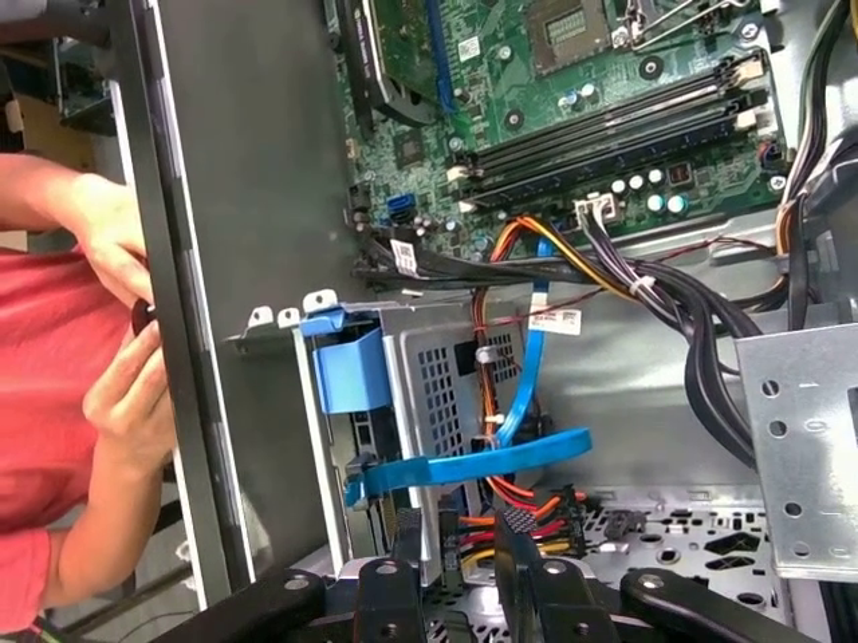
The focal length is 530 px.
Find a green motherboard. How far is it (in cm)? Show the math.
Position in the image: (543, 74)
Edge pixels: (346, 129), (778, 129)
Size in the image = 778 - 346 = 432 px
Real size ≈ 25.4 cm
Distance = focal length * real size / size in the image = 530 * 25.4 / 432 = 31.2 cm
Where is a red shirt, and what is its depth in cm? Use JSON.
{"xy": [63, 327], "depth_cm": 62.5}
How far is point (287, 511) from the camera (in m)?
0.267
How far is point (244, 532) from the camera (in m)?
0.226
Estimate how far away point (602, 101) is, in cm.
28.2
